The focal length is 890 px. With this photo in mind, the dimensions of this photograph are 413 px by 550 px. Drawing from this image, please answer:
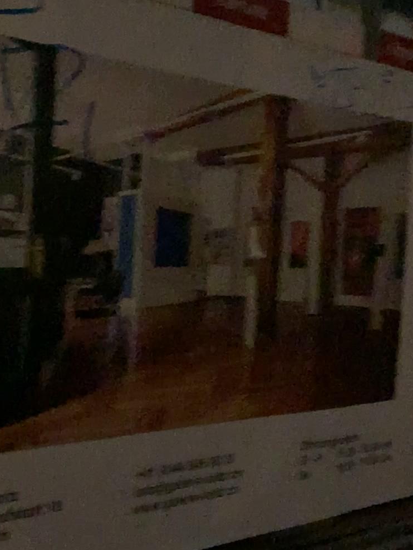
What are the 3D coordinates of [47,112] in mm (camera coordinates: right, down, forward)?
(-511, -521, 2824)

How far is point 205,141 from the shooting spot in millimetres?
3316

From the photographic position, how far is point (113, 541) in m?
3.10

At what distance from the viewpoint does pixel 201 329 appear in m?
3.29

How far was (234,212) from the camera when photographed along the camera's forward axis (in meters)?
3.39

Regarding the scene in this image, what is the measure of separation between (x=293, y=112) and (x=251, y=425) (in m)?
1.26

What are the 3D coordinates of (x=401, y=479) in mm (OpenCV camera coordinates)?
(932, 976, 4270)

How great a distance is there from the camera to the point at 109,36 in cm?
292

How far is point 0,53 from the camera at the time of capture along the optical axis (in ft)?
8.87

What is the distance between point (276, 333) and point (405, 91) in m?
1.26

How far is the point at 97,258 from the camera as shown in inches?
118

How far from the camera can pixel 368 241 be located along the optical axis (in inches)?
156

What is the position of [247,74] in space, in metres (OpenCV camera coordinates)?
(0.15, -0.76, 3.33)

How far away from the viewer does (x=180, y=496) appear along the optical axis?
3.32 meters
